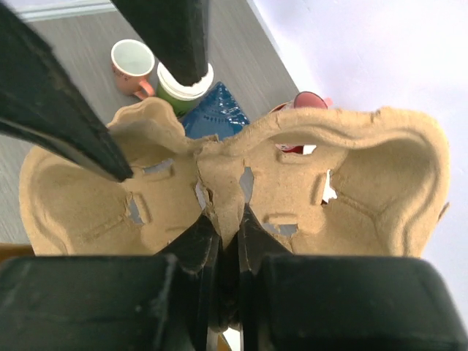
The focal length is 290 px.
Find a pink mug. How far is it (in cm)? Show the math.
Position in the image: (132, 58)
Opposite edges: (133, 40), (133, 93)
Span in the image = 93 - 40 = 53 px
True span: about 8.9 cm
Distance from the camera = focal length * true span / span in the image = 290 * 8.9 / 53 = 48.7 cm
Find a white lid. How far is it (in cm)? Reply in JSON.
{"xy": [179, 91], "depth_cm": 46.1}
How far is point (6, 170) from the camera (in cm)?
43.5
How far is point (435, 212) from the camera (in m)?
0.112
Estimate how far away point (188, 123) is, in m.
0.556
